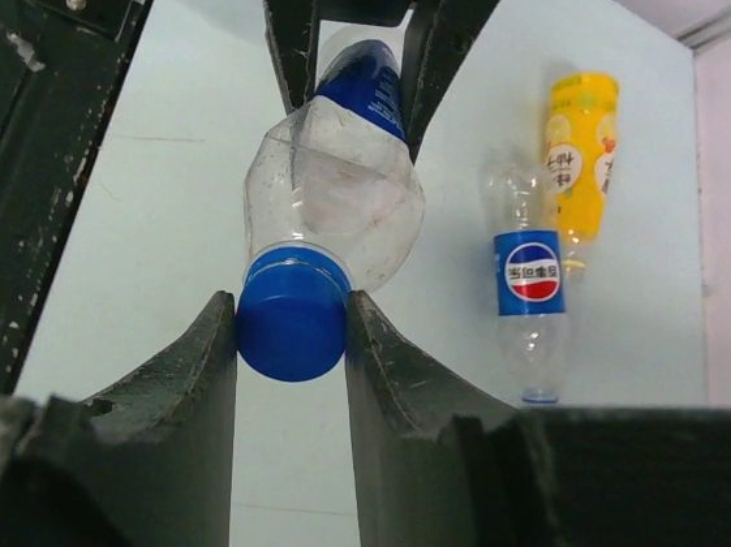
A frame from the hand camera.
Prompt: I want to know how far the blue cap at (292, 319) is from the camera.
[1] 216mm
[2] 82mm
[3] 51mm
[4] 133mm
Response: [4]

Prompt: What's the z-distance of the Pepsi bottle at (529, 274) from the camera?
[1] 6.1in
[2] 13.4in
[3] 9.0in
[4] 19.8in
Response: [4]

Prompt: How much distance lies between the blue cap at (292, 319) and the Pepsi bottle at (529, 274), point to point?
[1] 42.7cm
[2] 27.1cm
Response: [1]

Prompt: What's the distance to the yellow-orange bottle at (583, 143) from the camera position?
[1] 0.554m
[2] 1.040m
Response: [1]

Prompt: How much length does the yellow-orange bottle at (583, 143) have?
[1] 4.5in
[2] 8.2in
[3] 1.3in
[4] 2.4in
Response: [2]

